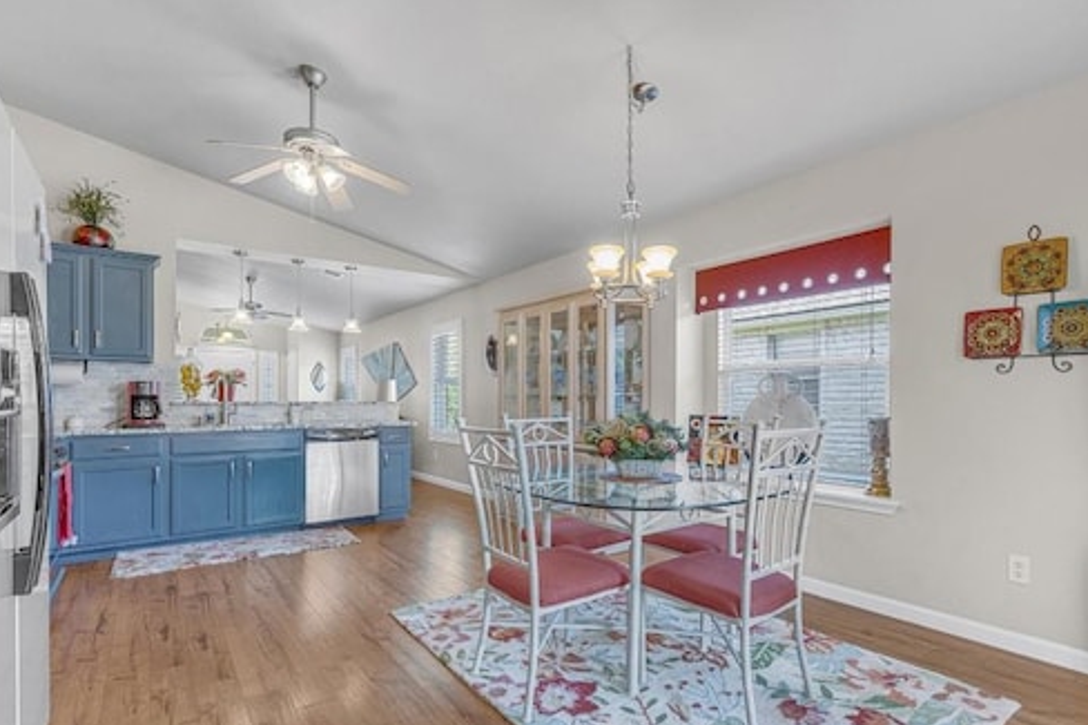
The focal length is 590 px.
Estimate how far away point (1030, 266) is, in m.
2.492
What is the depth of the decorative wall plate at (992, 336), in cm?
261.7
